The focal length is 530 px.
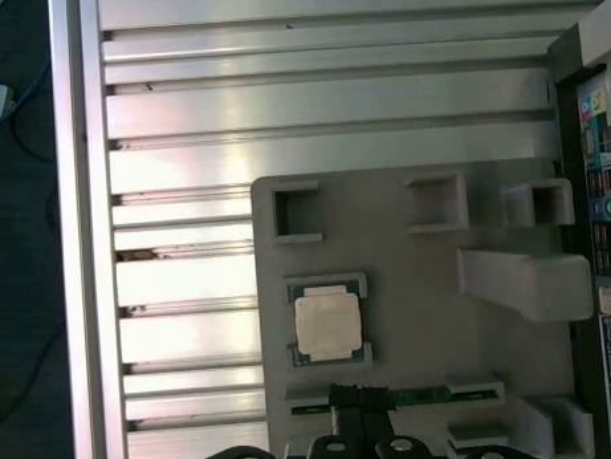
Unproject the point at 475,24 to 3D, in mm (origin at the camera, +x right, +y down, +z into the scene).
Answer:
(124, -150, 372)

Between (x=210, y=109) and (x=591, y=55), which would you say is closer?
(x=591, y=55)

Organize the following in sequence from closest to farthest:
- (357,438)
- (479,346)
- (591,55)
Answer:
1. (357,438)
2. (591,55)
3. (479,346)

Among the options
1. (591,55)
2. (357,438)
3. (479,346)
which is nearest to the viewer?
(357,438)

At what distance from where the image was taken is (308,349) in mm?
353

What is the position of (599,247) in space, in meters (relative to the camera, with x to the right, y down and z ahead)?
(0.199, 0.012, 0.345)

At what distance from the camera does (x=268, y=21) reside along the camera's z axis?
0.375m

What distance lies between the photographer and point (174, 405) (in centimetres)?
37.7

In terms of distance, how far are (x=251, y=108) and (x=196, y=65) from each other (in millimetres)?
50

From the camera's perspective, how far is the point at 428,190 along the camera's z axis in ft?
1.199

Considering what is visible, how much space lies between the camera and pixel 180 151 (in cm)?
37.6

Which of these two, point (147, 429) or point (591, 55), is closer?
point (591, 55)

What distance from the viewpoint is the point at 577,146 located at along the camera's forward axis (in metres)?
0.352

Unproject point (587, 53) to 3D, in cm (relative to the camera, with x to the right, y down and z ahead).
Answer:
(17.4, -10.8, 30.9)

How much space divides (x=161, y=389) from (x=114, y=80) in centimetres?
22.3

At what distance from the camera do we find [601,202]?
33.8 centimetres

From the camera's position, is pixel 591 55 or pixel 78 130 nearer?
pixel 591 55

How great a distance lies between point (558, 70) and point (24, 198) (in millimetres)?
1173

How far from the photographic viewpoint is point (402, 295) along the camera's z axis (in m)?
0.367

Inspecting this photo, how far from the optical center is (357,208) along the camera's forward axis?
36.7 centimetres

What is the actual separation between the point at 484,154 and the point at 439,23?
0.334 feet

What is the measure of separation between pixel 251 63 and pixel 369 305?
192mm

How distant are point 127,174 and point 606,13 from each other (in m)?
0.323
